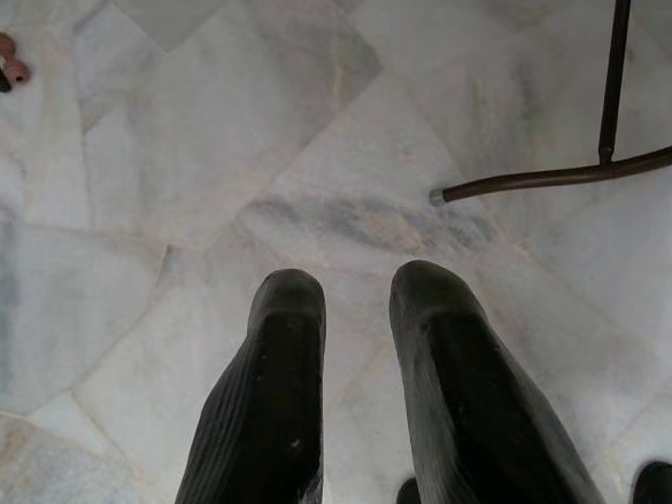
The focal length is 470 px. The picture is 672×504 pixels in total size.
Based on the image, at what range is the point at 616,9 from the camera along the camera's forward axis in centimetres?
66.8

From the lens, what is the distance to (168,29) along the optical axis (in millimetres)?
878

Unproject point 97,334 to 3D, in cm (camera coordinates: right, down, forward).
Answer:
(-38.8, 13.4, 74.0)

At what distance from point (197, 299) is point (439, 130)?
47.8 cm

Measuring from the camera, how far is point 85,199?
0.811 meters

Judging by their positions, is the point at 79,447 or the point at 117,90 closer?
the point at 79,447

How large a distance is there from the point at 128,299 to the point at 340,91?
500 millimetres

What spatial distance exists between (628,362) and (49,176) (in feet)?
3.244

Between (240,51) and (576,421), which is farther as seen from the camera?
(240,51)

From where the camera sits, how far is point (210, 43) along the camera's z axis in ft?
2.836

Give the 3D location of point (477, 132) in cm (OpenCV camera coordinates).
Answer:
(22.9, -19.4, 76.6)

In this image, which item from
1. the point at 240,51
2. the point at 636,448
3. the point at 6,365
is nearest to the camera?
the point at 636,448

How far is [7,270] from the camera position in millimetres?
792

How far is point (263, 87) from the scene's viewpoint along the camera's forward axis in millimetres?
830

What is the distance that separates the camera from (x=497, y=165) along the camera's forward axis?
0.742 m

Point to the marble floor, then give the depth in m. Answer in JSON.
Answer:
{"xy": [186, 159], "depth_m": 0.807}

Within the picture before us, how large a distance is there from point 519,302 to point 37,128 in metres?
0.898

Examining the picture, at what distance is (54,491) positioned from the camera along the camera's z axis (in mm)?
684
